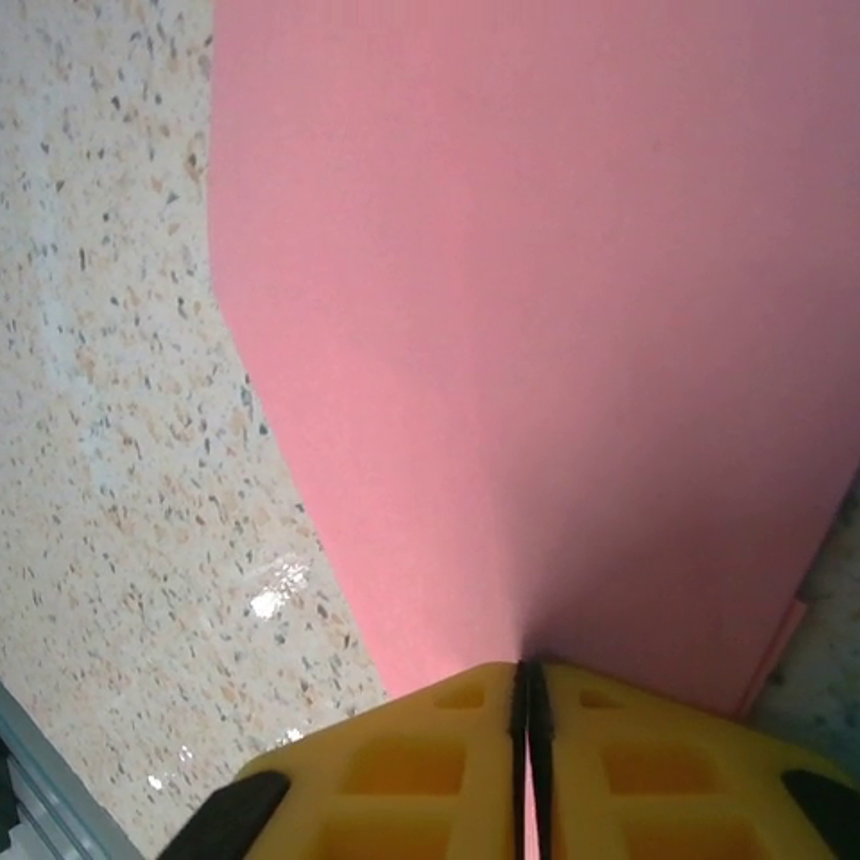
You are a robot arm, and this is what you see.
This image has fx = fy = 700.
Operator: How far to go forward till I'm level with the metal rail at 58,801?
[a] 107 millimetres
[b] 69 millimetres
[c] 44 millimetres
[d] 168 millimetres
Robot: a
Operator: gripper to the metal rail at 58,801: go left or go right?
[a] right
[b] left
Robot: b
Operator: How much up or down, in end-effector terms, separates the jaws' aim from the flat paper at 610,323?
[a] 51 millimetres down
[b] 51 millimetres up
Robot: b
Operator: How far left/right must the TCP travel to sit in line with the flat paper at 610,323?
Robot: 8 millimetres to the right
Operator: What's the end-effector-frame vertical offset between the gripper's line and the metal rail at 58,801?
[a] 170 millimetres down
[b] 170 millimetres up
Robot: a
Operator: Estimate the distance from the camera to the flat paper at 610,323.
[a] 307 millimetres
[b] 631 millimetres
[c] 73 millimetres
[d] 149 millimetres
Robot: c
